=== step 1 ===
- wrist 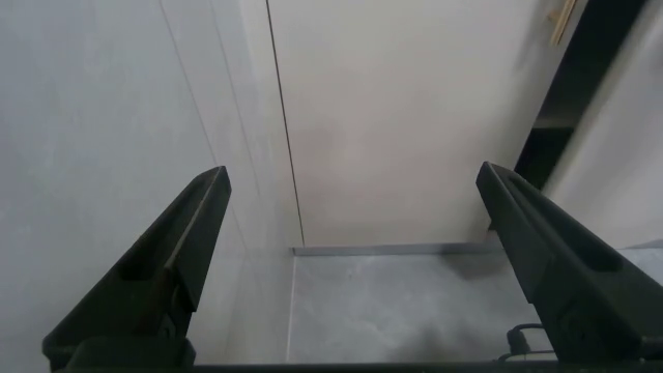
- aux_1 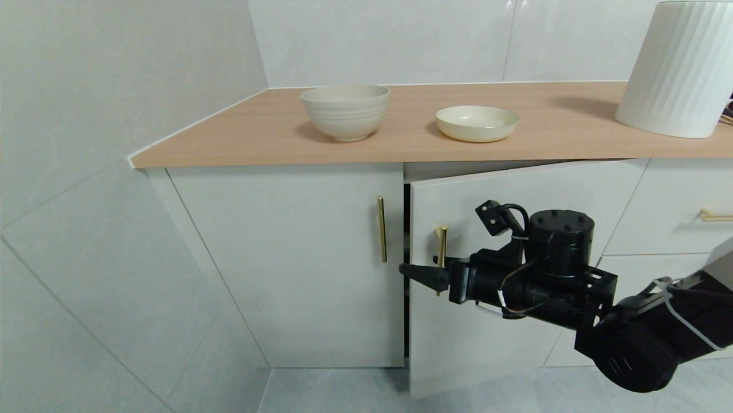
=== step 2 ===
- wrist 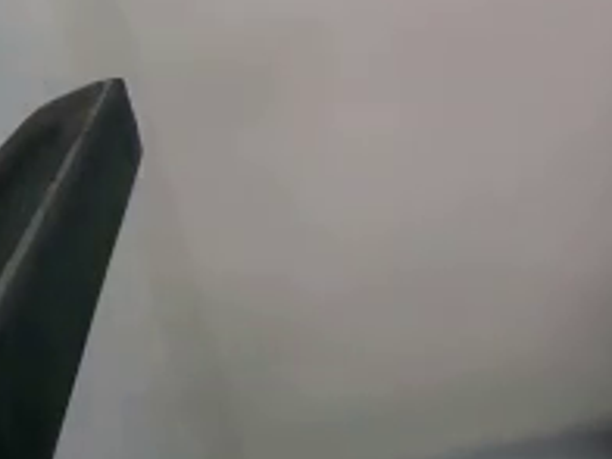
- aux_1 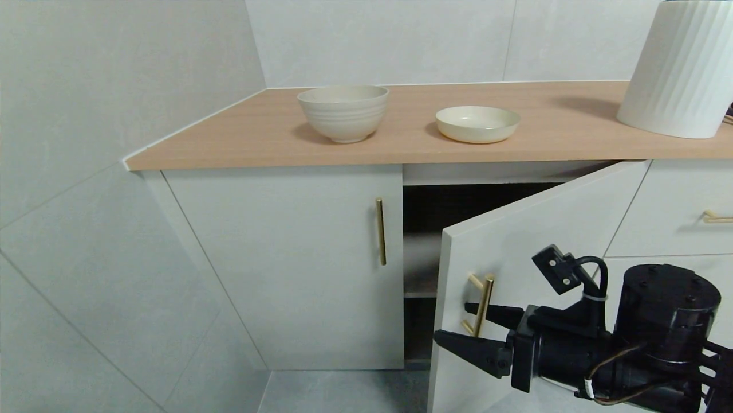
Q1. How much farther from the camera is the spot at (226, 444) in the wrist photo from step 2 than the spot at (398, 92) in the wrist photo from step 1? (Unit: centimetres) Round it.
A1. 25 centimeters.

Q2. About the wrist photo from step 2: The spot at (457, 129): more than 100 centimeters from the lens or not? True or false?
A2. False.

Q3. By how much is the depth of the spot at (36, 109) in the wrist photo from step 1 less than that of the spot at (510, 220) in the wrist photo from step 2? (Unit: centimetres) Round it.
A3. 49 centimeters.

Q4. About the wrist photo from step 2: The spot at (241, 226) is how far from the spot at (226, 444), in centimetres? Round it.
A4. 21 centimeters.

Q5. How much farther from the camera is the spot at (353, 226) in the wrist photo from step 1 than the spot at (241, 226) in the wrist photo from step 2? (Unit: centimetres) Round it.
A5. 11 centimeters.

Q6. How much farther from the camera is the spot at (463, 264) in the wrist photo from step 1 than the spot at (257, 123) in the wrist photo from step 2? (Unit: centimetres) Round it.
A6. 27 centimeters.

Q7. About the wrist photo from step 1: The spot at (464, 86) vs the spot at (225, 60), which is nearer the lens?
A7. The spot at (225, 60).

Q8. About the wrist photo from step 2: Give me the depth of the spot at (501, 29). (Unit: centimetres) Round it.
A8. 52 centimeters.

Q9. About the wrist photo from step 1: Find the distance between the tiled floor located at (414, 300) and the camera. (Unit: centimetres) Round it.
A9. 75 centimeters.

